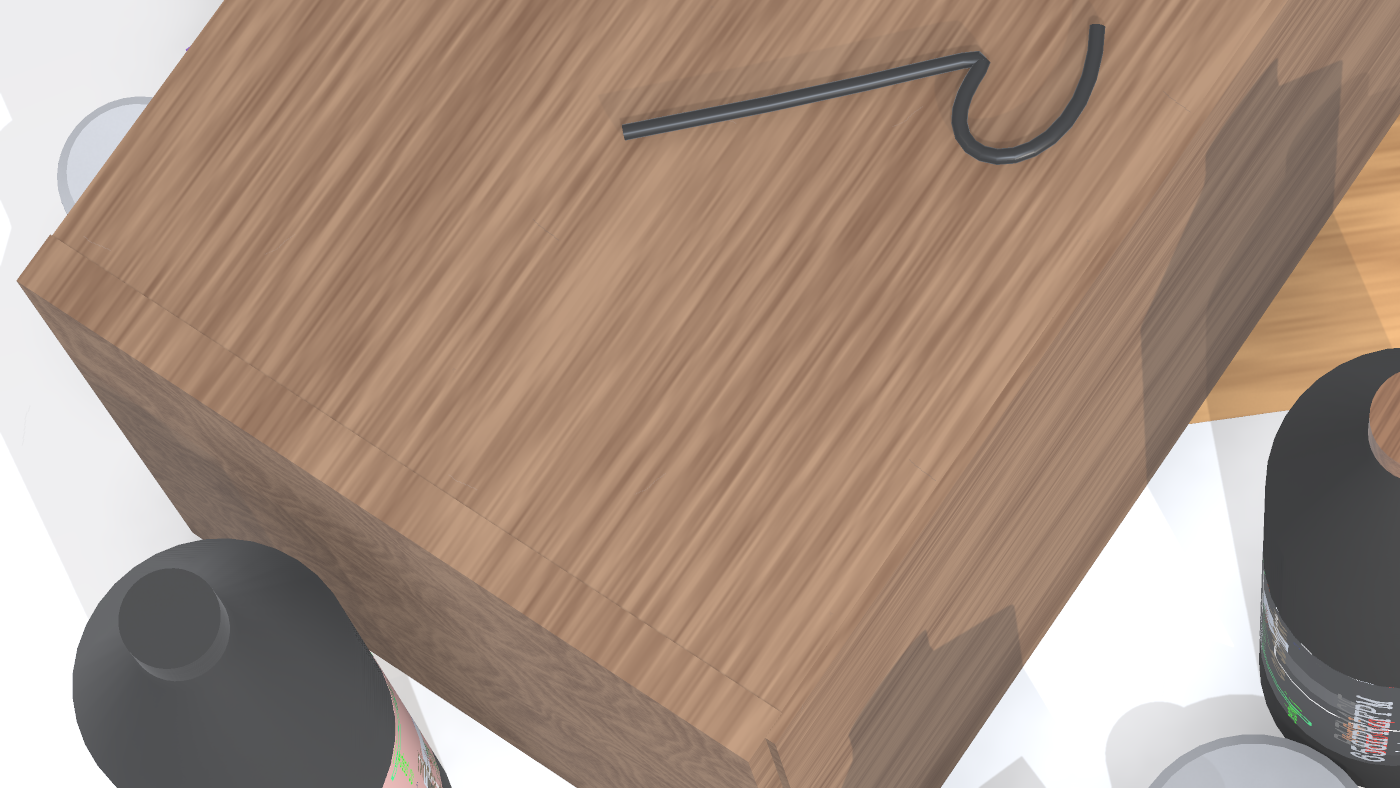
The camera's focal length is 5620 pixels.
Checking: how far is the bottle at (238, 680) from my camera right now (metres)? Tell me briefly.
Depth: 1.65 meters.

Checking: how far is point (809, 174) from my camera right now (metres)? Tell me briefly.
Depth: 1.65 meters.

Checking: how far is point (494, 721) from my camera right now (metres)? Tell me briefly.
Depth: 1.90 meters.

Checking: how far is point (923, 81) from my camera right now (metres)? Tell me briefly.
Depth: 1.66 meters.

Checking: how far is point (158, 617) from my camera right now (metres)? Tell me briefly.
Depth: 1.62 meters.

Checking: how far is point (1187, 685) from my camera right now (metres)? Tell me briefly.
Depth: 1.91 meters.

